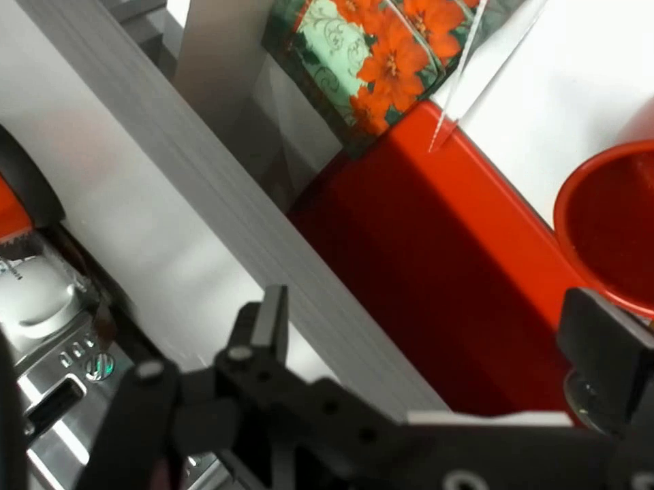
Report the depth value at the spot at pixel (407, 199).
40.4 cm

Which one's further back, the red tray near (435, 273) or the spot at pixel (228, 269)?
the red tray near (435, 273)

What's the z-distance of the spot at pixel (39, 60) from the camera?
28.7 cm

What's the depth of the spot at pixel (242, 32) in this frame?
36.5 cm

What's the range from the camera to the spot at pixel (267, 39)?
39.2 cm

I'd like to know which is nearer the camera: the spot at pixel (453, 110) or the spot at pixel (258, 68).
the spot at pixel (453, 110)

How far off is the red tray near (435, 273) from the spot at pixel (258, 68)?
23.8 cm

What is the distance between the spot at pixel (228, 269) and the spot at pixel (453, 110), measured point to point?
17.4 cm

